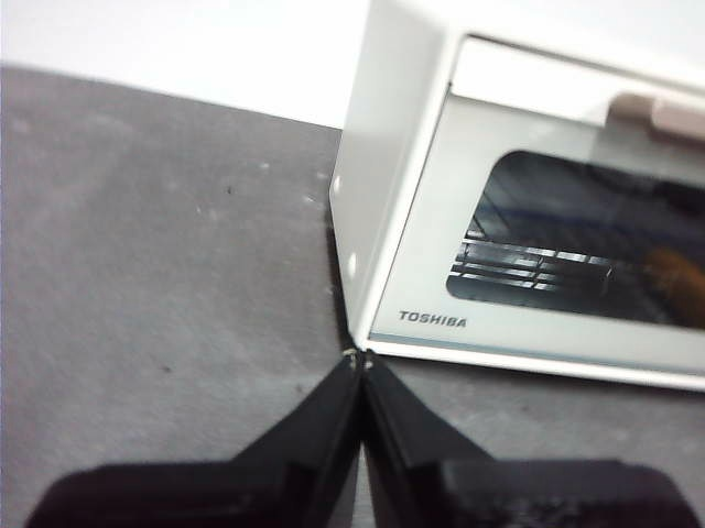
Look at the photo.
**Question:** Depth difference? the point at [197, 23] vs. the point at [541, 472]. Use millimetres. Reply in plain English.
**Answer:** Relative to the camera, the point at [197, 23] is deeper than the point at [541, 472] by 589 mm.

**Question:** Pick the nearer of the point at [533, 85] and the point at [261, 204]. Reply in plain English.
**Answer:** Comparing the point at [533, 85] and the point at [261, 204], the smaller distance from the camera belongs to the point at [533, 85].

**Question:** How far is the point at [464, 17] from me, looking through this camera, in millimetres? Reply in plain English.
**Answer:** Looking through the camera, the point at [464, 17] is about 200 mm away.

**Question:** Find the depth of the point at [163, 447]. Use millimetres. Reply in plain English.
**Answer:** The depth of the point at [163, 447] is 237 mm.

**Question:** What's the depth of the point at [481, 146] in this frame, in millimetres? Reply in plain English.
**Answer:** The distance from the camera to the point at [481, 146] is 227 mm.

